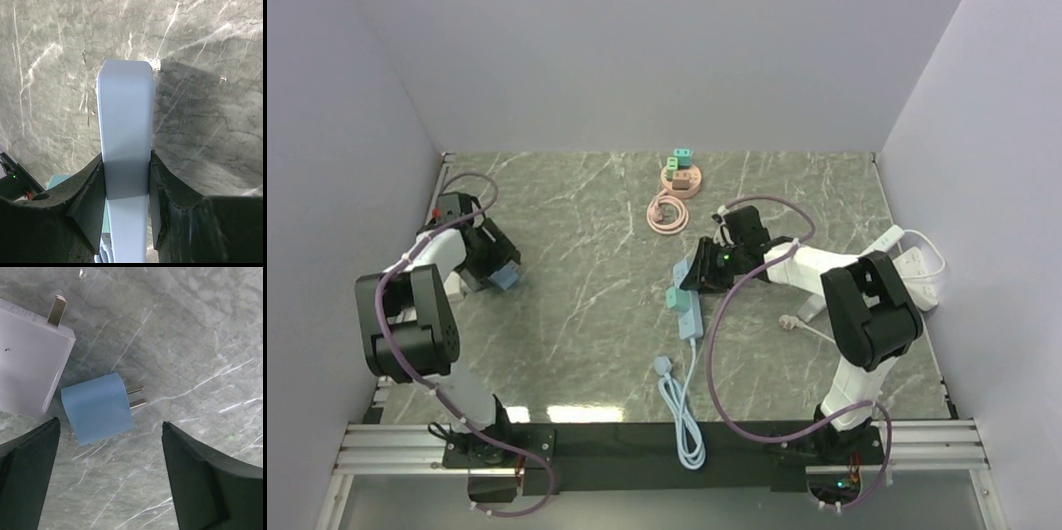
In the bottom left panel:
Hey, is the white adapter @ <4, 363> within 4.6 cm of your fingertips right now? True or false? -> False.
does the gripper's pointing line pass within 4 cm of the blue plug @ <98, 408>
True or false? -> True.
